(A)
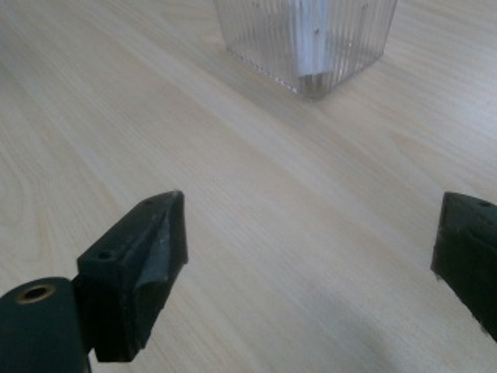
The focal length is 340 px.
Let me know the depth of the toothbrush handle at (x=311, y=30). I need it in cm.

18.2

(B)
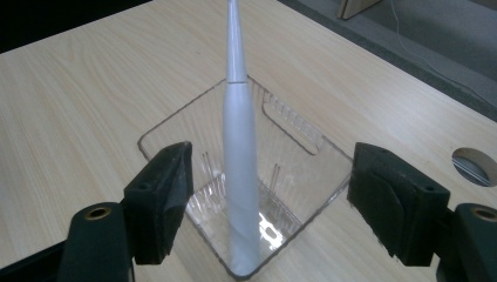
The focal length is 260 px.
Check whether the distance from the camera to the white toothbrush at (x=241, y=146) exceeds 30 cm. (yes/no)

No

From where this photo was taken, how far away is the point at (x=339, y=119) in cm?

31.7

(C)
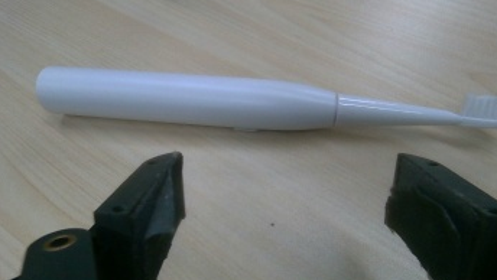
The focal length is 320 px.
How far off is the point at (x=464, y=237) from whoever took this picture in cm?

6.6

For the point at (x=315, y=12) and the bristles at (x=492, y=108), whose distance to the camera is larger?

point at (x=315, y=12)

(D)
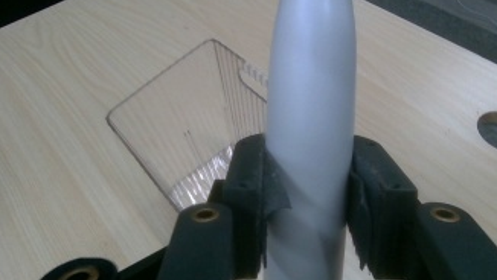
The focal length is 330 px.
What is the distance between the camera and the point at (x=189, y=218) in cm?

6.8

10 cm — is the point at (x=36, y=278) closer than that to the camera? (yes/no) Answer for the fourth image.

No

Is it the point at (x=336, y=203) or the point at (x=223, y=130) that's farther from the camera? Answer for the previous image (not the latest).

point at (x=223, y=130)

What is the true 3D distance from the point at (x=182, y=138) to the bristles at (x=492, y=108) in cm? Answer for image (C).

15.0

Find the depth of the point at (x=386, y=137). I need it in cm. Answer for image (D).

30.9

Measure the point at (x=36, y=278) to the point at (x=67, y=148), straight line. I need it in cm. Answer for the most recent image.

12.3

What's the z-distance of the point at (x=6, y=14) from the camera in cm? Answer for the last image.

54.5

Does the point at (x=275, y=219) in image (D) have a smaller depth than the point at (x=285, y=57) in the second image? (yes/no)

Yes

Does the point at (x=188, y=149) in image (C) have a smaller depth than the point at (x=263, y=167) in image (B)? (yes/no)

Yes

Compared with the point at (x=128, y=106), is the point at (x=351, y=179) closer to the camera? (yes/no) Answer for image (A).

Yes

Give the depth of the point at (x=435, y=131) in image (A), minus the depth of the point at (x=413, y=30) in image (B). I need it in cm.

-143.7

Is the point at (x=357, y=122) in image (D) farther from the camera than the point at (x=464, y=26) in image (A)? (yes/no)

Yes

